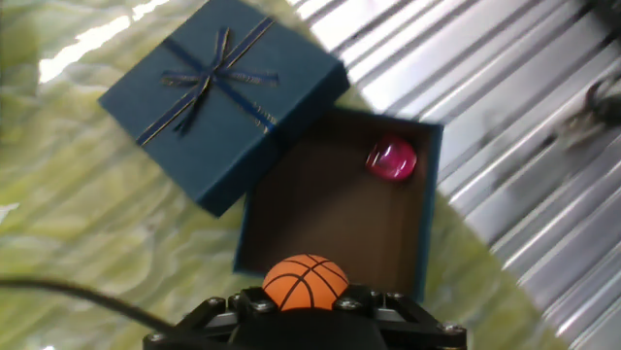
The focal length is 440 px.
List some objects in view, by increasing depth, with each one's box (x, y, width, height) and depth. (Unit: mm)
1. blue gift box lid: [100, 0, 249, 216], 330 mm
2. pink glass gem: [366, 135, 51, 46], 392 mm
3. open dark teal box: [235, 108, 207, 193], 400 mm

